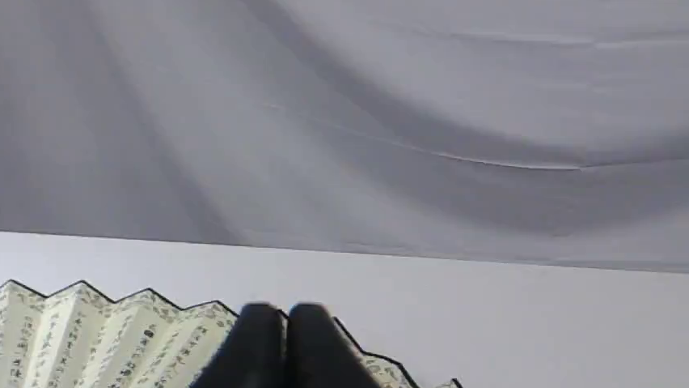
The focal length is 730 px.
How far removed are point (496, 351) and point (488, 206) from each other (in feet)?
3.313

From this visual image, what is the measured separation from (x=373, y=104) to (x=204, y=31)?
1.185 ft

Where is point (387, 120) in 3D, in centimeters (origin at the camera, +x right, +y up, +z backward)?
(8.6, 14.8, -149.0)

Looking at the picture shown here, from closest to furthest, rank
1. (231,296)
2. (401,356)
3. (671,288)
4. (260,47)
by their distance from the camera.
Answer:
(401,356) < (231,296) < (671,288) < (260,47)

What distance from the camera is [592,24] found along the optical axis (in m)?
1.450

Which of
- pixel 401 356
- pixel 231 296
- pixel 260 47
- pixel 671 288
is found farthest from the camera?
pixel 260 47

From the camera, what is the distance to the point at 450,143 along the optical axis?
1.511 m

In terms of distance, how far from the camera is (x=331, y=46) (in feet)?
4.723

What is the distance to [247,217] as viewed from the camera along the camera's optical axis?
151.0 centimetres

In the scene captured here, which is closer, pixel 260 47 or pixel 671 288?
pixel 671 288

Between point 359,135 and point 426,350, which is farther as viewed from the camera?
point 359,135

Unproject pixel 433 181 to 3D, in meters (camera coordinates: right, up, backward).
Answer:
(0.181, 0.027, -1.537)

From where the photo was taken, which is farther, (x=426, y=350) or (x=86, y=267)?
(x=86, y=267)

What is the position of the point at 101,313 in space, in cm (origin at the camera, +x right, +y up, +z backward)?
(-18.6, -9.1, -55.7)

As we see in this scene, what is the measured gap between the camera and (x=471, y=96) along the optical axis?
1.483 m

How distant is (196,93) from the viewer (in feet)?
4.715

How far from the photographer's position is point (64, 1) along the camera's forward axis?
1359 millimetres

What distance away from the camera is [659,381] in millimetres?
552

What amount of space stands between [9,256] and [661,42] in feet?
4.146

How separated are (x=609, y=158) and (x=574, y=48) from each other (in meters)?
0.237

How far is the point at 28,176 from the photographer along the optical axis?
1.455m

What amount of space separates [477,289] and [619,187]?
0.996 meters
